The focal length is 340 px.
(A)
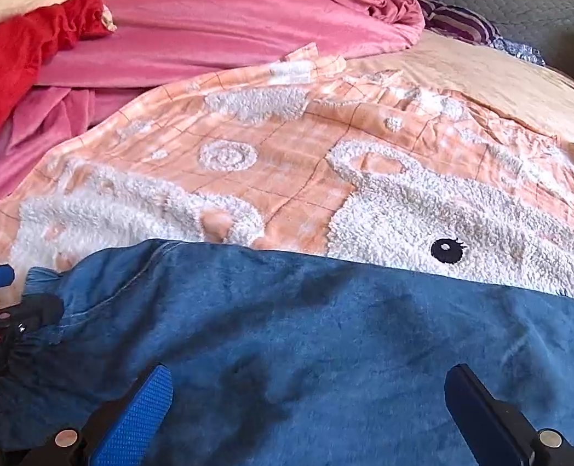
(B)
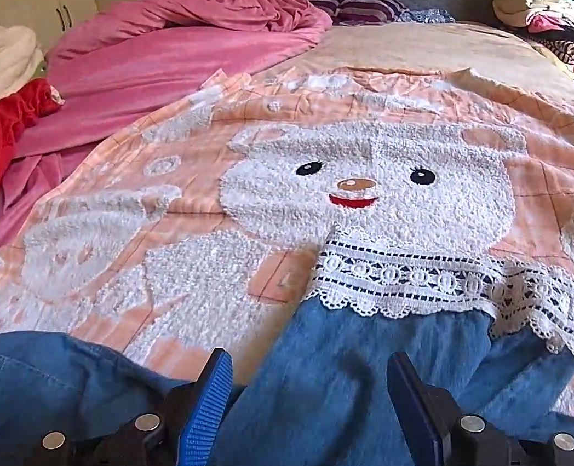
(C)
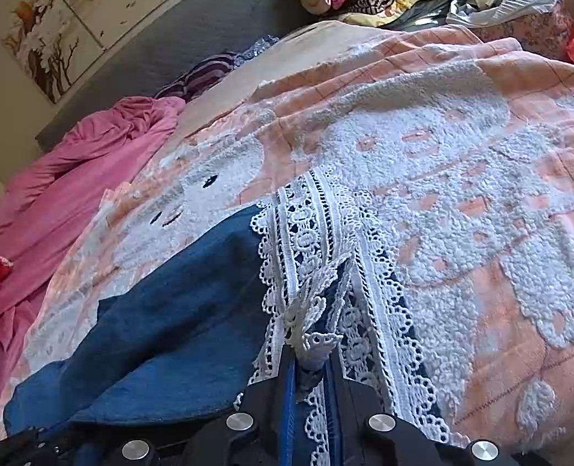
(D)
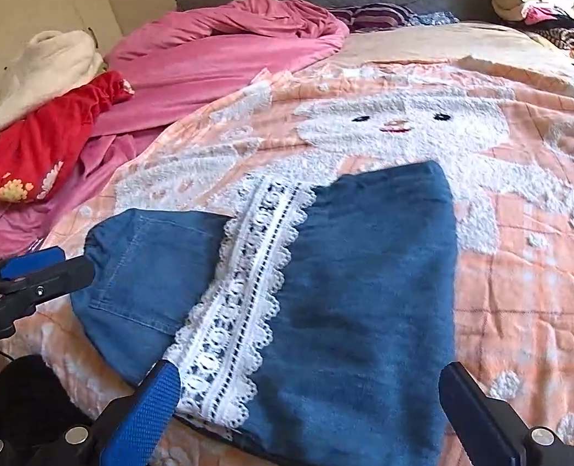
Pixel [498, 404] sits 2.8 inches from the camera.
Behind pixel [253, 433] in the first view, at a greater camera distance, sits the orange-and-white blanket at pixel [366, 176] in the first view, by 6.5 inches.
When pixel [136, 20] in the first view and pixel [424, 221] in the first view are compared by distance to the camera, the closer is pixel [424, 221] in the first view.
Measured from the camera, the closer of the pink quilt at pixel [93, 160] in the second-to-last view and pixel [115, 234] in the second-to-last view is pixel [115, 234] in the second-to-last view.
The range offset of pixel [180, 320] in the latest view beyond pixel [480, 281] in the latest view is 1.6 inches.
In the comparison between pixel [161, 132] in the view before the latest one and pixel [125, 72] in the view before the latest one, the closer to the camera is pixel [161, 132] in the view before the latest one.
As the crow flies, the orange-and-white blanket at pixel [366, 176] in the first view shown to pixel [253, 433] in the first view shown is 9.2 inches.
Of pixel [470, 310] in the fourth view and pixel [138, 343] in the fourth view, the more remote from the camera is pixel [138, 343] in the fourth view.
